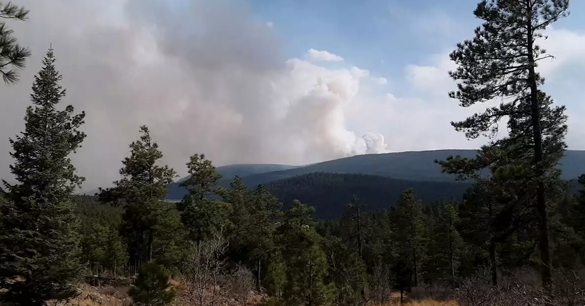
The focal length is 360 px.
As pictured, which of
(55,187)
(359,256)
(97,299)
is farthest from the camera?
(359,256)

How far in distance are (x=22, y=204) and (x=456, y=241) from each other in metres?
37.4

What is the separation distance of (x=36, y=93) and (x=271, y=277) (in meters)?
15.8

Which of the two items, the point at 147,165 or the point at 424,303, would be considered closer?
the point at 424,303

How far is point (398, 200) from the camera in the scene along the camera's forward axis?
4020cm

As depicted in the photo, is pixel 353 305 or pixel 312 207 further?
pixel 312 207

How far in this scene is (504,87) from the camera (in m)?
11.7

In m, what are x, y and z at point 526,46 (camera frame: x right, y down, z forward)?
(7.52, -3.43, 11.52)

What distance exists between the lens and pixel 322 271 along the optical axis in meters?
17.7

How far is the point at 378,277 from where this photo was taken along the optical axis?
76.3 feet

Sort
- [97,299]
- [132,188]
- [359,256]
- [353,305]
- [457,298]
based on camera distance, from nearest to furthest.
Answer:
[457,298], [353,305], [97,299], [132,188], [359,256]

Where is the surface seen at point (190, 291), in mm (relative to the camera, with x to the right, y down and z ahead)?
(-4285, 5779, 15081)

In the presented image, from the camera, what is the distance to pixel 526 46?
1153cm

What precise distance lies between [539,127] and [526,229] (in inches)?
131

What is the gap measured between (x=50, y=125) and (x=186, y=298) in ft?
44.7

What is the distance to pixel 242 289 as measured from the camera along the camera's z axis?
89.1 feet

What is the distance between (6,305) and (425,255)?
42702 mm

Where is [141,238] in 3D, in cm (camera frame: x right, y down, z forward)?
(-1141, 648, 2728)

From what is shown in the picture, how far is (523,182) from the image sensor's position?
35.2 feet

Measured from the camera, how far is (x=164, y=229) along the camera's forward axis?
26003 mm

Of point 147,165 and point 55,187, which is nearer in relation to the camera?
point 55,187

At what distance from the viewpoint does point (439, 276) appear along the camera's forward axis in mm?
48128

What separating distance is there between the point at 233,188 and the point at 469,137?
1156 inches
